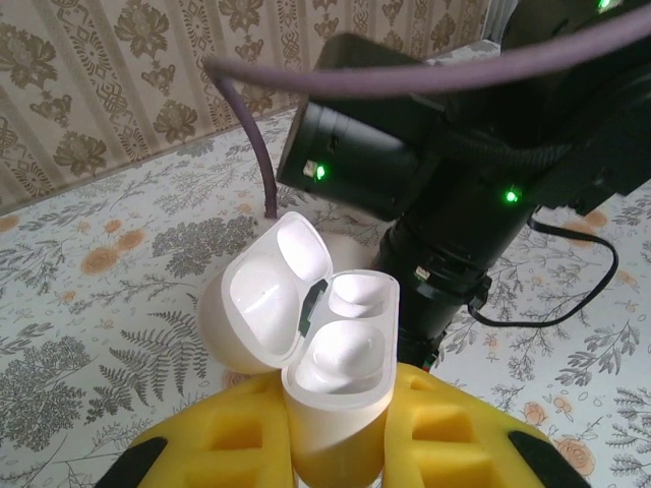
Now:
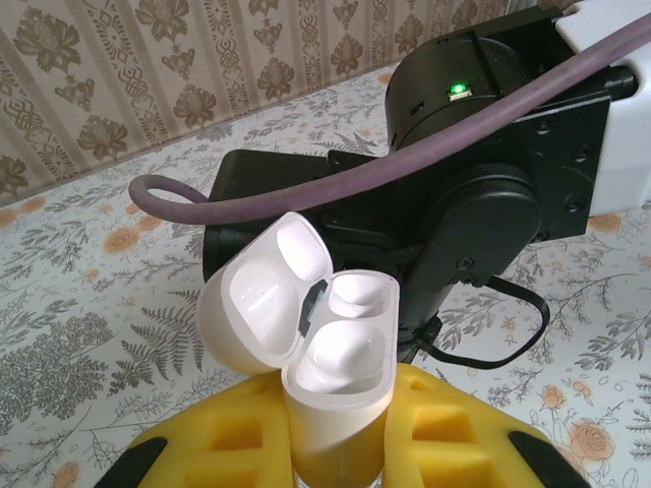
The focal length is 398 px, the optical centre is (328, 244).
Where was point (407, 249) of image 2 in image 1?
moved
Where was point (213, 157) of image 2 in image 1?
[194, 173]
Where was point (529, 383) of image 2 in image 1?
[511, 401]
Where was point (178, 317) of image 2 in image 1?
[159, 340]
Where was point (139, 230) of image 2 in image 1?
[119, 249]
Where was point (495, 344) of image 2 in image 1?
[478, 361]
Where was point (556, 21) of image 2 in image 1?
moved
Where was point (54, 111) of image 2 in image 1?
[29, 127]
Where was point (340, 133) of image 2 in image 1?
hidden
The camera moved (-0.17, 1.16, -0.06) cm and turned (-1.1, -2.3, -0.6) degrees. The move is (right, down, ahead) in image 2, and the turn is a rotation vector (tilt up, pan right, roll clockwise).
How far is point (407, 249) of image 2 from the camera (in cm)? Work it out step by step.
Match in image 1: it moved, so can't triangulate
Depth by eye ~ 14.4 cm
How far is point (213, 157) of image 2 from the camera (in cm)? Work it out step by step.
Match in image 1: (194, 173)
Lens distortion: small
Corrected for the turn = (194, 173) rotated by (1.1, 2.3, 0.6) degrees = (212, 165)
Parallax in y = 165 - 157 = 8 px, too small to triangulate
Depth by eye ~ 56.7 cm
